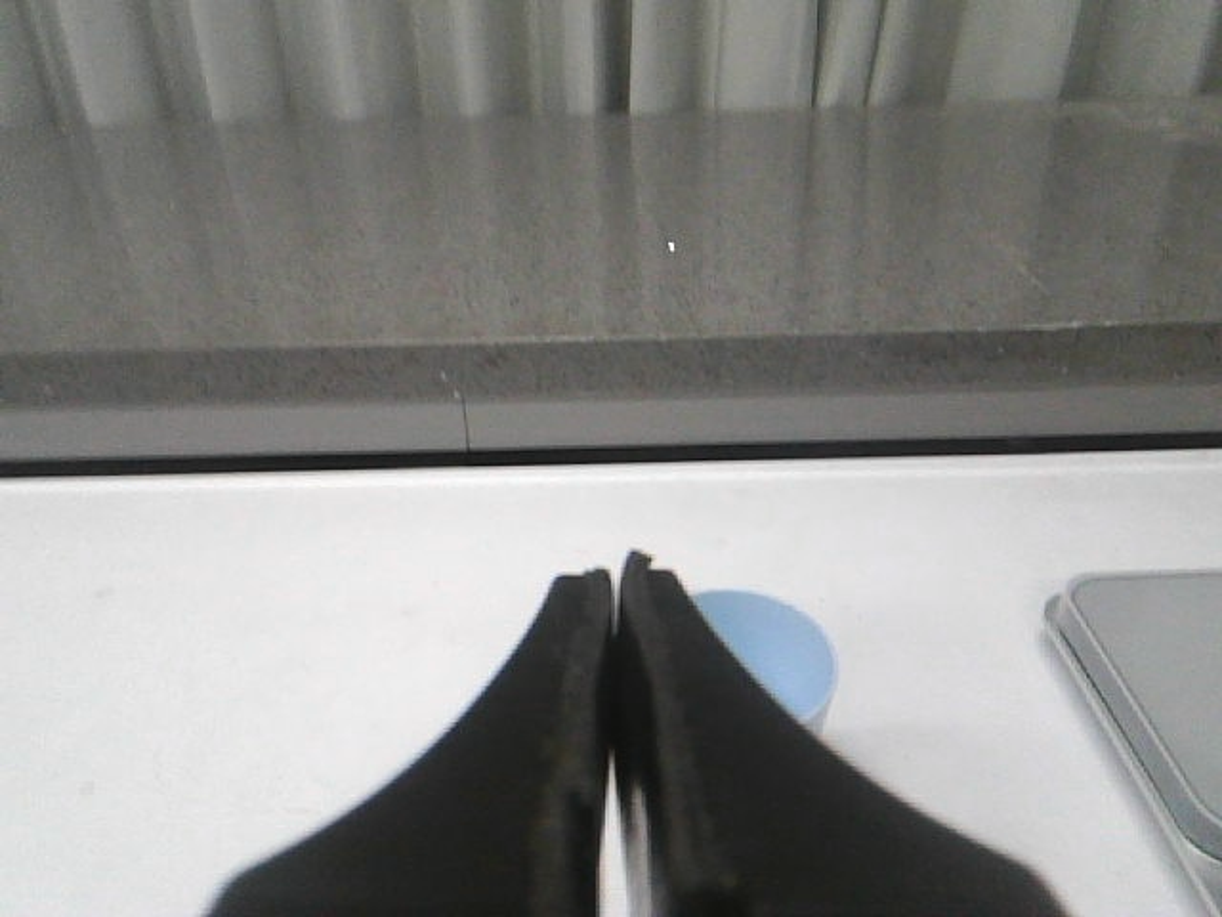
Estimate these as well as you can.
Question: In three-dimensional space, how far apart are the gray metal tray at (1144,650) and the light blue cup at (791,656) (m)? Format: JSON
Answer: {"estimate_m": 0.163}

